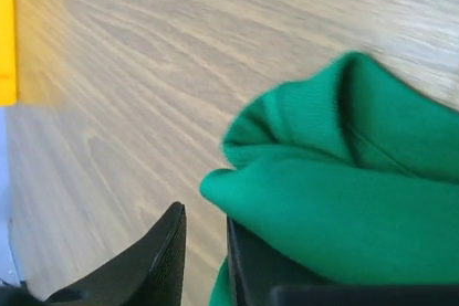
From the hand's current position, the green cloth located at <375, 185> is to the right.
